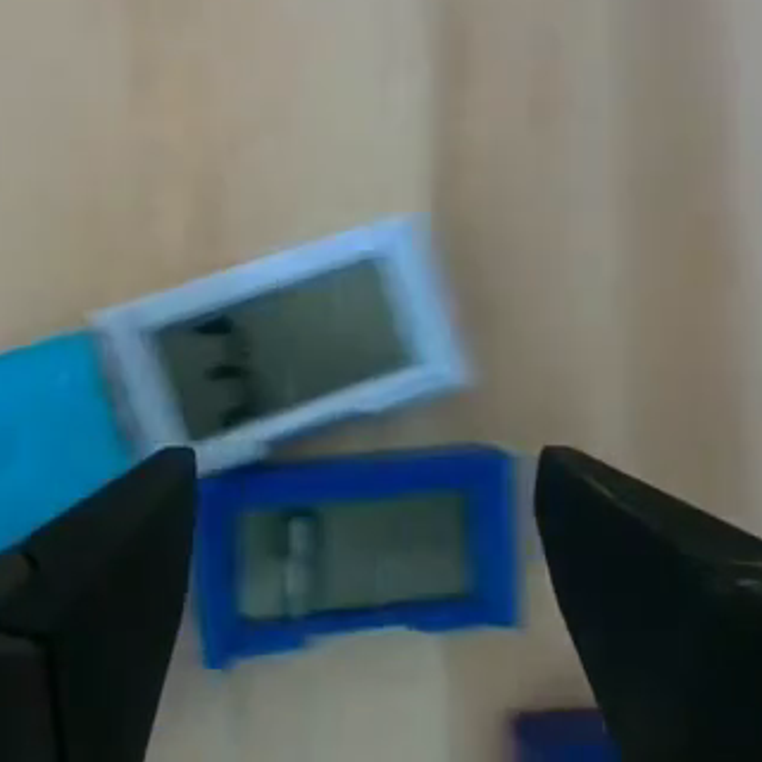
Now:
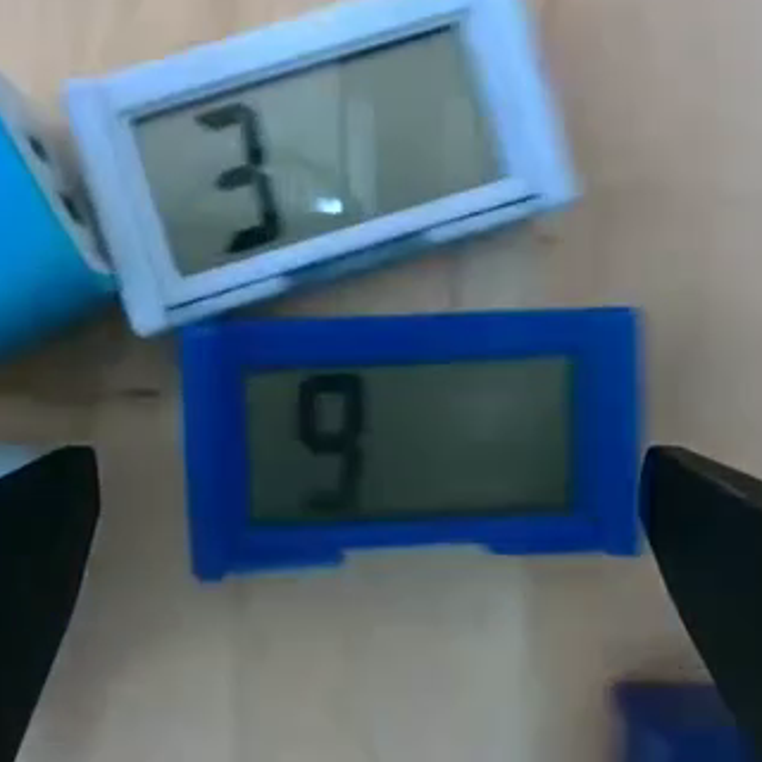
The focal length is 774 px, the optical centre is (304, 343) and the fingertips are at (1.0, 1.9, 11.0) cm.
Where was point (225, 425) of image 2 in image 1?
[224, 552]
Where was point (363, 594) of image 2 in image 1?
[324, 667]
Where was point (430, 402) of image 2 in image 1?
[368, 528]
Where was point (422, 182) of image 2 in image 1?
[354, 369]
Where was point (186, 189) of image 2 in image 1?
[191, 379]
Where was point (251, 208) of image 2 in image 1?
[237, 393]
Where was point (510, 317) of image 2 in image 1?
[422, 461]
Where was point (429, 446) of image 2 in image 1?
[370, 559]
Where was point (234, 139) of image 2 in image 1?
[222, 343]
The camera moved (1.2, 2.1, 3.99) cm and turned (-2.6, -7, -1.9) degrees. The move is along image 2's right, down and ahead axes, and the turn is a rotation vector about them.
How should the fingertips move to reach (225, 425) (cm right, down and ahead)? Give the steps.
Match in image 1: (224, 552)
Lens distortion: small
Corrected for the turn = (224, 552) rotated by (2.6, 7, 1.9) degrees = (313, 513)
Shift in x = 313 - 225 = 88 px
Pixels from centre = 313 - 304 = 9 px
Depth = (focal length * move right - pixels from centre * move ahead) / shift = (774 * 1.2 - 9 * 3.99) / 88 = (928.8 - 35.91) / 88 = 892.89 / 88 = 10.1 cm
Right of the camera = (x - centre x) * depth / focal length = (225 - 304) * 10.1 / 774 = -1.0 cm
Down from the camera = (y - centre y) * depth / focal length = (425 - 343) * 10.1 / 774 = 1.1 cm
From the fingertips = (right, down, depth) - fingertips = (-1.0, 1.1, 10.1) - (1.0, 1.9, 11.0) = (-2.0, -0.8, -0.9) cm
Between the fingers? maybe
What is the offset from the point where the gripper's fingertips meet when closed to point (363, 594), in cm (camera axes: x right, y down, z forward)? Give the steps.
Match in image 1: (324, 667)
Lens distortion: small
Corrected for the turn = (324, 667) rotated by (2.6, 7, 1.9) degrees = (408, 631)
Shift in x = 408 - 363 = 45 px
Pixels from centre = 408 - 304 = 104 px
Depth = (focal length * move right - pixels from centre * move ahead) / shift = (774 * 1.2 - 104 * 3.99) / 45 = (928.8 - 414.96) / 45 = 513.84 / 45 = 11.4 cm
Right of the camera = (x - centre x) * depth / focal length = (363 - 304) * 11.4 / 774 = 0.9 cm
Down from the camera = (y - centre y) * depth / focal length = (594 - 343) * 11.4 / 774 = 3.7 cm
From the fingertips = (right, down, depth) - fingertips = (0.9, 3.7, 11.4) - (1.0, 1.9, 11.0) = (-0.1, 1.8, 0.4) cm
Between the fingers? no
